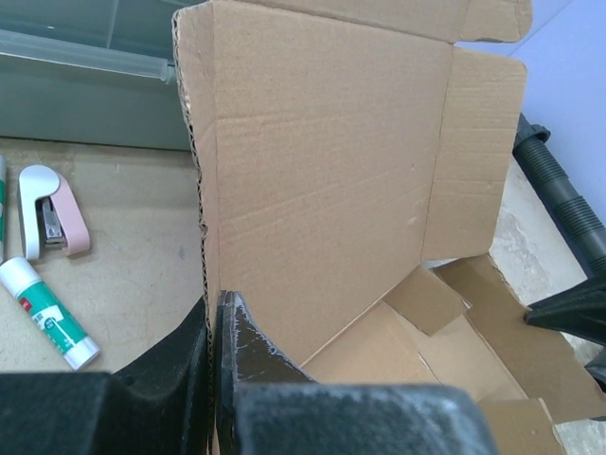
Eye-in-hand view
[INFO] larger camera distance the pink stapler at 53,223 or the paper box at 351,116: pink stapler
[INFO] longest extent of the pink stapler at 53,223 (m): 0.06
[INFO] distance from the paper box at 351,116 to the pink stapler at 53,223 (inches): 8
